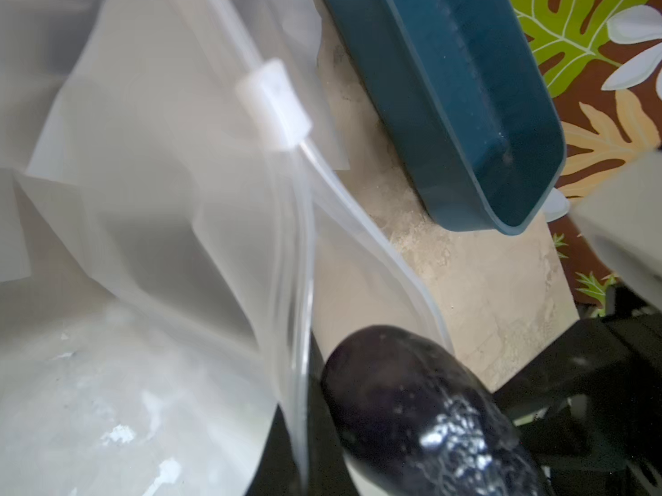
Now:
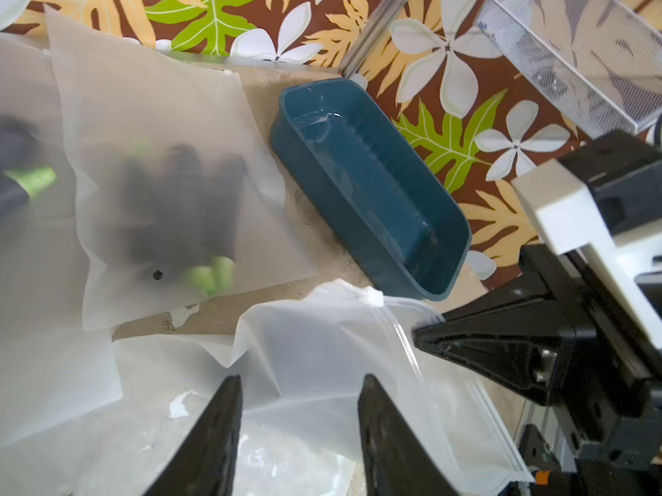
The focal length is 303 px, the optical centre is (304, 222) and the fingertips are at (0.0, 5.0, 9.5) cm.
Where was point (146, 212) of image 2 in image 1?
out of view
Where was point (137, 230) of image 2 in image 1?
[59, 19]
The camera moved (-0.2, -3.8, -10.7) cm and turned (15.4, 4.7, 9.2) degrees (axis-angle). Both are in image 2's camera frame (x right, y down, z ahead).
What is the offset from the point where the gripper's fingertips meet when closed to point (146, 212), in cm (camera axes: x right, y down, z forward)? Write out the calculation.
In image 1: out of view, so can't triangulate
Depth by eye ≈ 27.8 cm
Right of the camera = (x − centre x) × depth / focal length = (146 − 304) × 27.8 / 303 = -14.5 cm
Down from the camera = (y − centre y) × depth / focal length = (212 − 222) × 27.8 / 303 = -0.9 cm
Offset = (right, down, depth) − fingertips = (-14.5, -0.9, 27.8) − (0.0, 5.0, 9.5) = (-14.5, -5.9, 18.3) cm
Between the fingers? no
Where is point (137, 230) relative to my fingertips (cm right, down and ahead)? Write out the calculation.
In image 1: (59, 19)
Lens distortion: small
With the camera's turn undone = (59, 19) rotated by (-15.4, -4.7, -9.2) degrees = (25, 150)
Disparity in x = 25 − 137 = -112 px
Pixels from centre = 25 − 304 = -279 px
Depth = (focal length × move right − pixels from centre × move ahead) / disparity = (303 × (-0.2) − (-279) × (-10.7)) / (-112) = (-60.6 − 2985.3) / (-112) = -3045.9 / (-112) = 27.2 cm
Right of the camera = (x − centre x) × depth / focal length = (137 − 304) × 27.2 / 303 = -15.0 cm
Down from the camera = (y − centre y) × depth / focal length = (230 − 222) × 27.2 / 303 = 0.7 cm
Offset = (right, down, depth) − fingertips = (-15.0, 0.7, 27.2) − (0.0, 5.0, 9.5) = (-15.0, -4.3, 17.7) cm
Between the fingers? no
